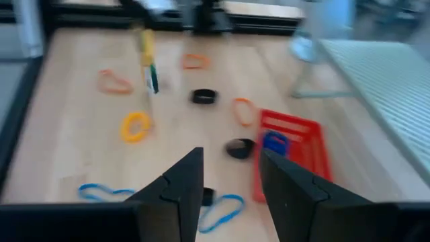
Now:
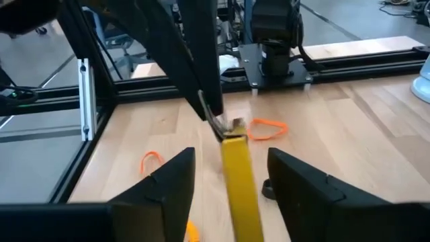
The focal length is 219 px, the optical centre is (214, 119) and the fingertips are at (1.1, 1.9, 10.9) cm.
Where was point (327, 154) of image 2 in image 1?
[233, 80]
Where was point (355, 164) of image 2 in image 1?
[249, 88]
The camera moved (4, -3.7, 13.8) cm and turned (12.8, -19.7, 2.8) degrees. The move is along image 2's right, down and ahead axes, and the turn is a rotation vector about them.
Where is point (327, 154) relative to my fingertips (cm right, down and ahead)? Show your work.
In image 1: (233, 80)
Lens distortion: small
With the camera's turn undone = (233, 80) rotated by (-12.8, 19.7, -2.8) degrees = (313, 126)
Disparity in y = 126 - 154 = -28 px
Pixels from centre = 126 - 119 = 7 px
Depth = (focal length × move down - pixels from centre × move ahead) / disparity = (219 × (-3.7) - 7 × 13.8) / (-28) = (-810.3 - 96.6) / (-28) = -906.9 / (-28) = 32.4 cm
Right of the camera ≈ 16.9 cm
Down from the camera ≈ 5.2 cm
Offset = (right, down, depth) - fingertips = (16.9, 5.2, 32.4) - (1.1, 1.9, 10.9) = (15.8, 3.3, 21.5) cm
Between the fingers? no
